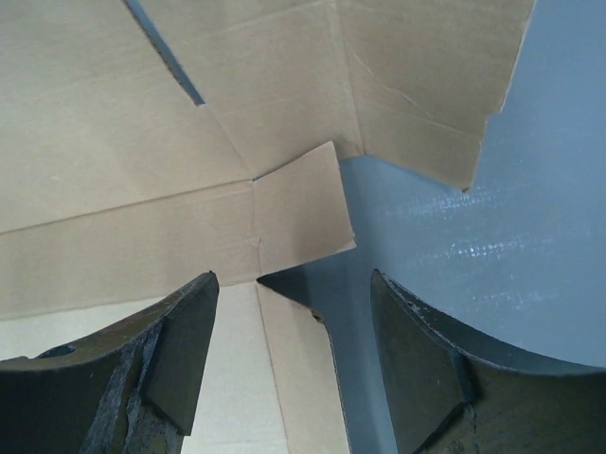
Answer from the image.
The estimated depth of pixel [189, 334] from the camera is 112 millimetres.
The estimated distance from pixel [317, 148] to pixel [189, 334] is 118 millimetres.
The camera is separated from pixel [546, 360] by 70 millimetres.
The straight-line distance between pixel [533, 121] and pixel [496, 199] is 43 millimetres.
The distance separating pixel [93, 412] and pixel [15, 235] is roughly 250 millimetres.
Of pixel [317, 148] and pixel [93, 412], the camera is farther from pixel [317, 148].
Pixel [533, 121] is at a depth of 187 millimetres.
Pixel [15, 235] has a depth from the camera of 249 millimetres.
